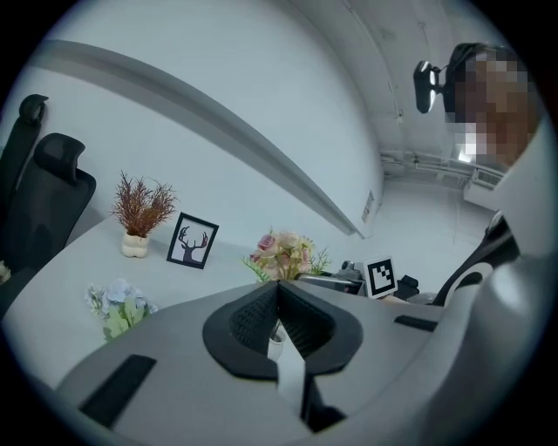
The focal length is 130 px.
Operator: Estimate how far from the lens the spot at (257, 221) is. (Unit: centimetres) No need to be exact. Leave out the unit.
Robot: 100
Operator: Which is at a greater distance from the camera, the spot at (308, 334) or the spot at (282, 186)?
Robot: spot at (282, 186)
Operator: Any idea how far the spot at (308, 334) is from the spot at (394, 197) in centimetres? No need to be exact. Leave out the unit.
Robot: 337
Operator: Give me the depth of the spot at (257, 116). (Unit: centimetres) No need to be exact. Leave out the unit.
Robot: 63
Operator: What's nearer the camera in this picture, the spot at (268, 177) or the spot at (246, 156)?
Robot: spot at (246, 156)
Operator: Can you tell if the spot at (394, 197) is more than 470 cm away from the camera?
Robot: nope
